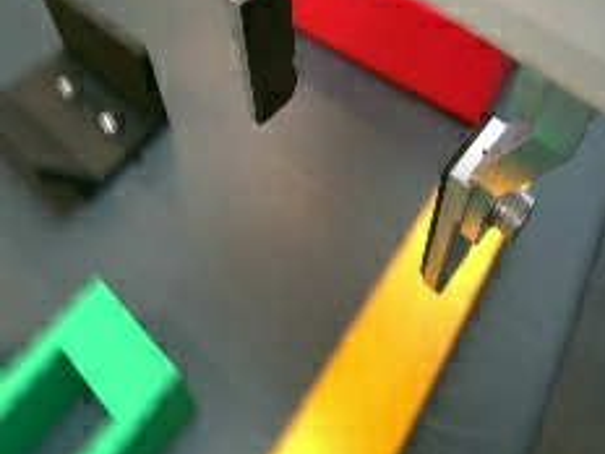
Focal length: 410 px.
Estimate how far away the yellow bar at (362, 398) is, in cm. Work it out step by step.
Real size ~ 4.0 cm
Edge pixels: (320, 376), (412, 425)
Apparent size = sqrt((412 - 320)**2 + (425 - 376)**2) = 104 px
Distance from the camera = focal length * real size / apparent size = 410 * 4.0 / 104 = 15.8 cm
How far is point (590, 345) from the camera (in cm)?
19.5
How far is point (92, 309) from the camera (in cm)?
19.3
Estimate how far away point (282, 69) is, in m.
0.17
